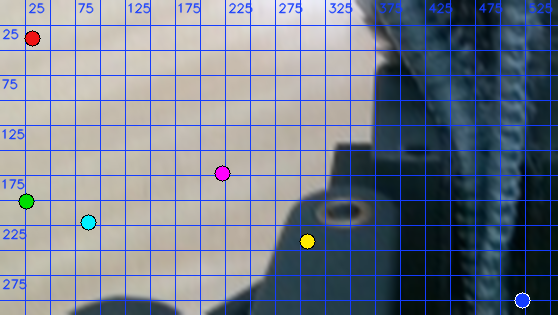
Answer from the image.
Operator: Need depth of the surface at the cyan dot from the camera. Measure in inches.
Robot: ~8.5 inches.
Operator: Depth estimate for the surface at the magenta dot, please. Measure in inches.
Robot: ~8.5 inches.
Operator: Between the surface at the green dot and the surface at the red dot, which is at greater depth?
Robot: The surface at the red dot.
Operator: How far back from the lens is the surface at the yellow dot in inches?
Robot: ~2.9 inches.
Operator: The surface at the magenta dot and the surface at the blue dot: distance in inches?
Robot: ~5.4 inches.
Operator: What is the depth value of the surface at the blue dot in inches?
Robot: ~3.4 inches.
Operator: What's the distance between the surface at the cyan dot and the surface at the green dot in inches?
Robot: ~0.9 inches.
